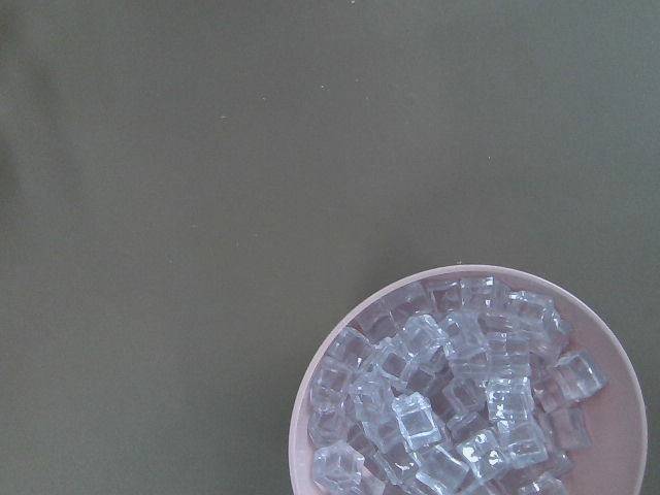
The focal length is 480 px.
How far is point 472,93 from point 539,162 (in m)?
0.072

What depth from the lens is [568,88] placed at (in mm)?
361

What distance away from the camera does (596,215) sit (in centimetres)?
36.3

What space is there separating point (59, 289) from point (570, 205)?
384 millimetres

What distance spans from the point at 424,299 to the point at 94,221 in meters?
0.242

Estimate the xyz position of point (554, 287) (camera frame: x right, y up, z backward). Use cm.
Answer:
(13.0, -2.1, -27.9)

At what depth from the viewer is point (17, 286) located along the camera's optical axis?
0.347m

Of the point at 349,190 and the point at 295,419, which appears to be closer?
the point at 295,419

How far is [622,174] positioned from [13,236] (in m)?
0.454

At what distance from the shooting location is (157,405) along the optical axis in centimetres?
35.2

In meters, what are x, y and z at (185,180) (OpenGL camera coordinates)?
(-0.107, 0.051, -0.352)

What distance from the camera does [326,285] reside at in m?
0.356

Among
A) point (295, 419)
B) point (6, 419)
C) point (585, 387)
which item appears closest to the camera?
point (295, 419)

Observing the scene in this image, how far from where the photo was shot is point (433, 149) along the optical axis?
359 mm

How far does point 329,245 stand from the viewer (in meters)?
0.356

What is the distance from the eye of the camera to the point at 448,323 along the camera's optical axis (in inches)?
11.80

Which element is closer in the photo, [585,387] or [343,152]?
[585,387]

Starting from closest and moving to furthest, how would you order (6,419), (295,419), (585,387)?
1. (295,419)
2. (585,387)
3. (6,419)

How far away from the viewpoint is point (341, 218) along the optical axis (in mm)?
356

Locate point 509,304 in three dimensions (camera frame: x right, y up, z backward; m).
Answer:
(0.109, -0.033, -0.292)

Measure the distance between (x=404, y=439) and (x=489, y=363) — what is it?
0.240 feet

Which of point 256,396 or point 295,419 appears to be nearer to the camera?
point 295,419

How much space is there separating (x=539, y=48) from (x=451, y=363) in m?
0.244
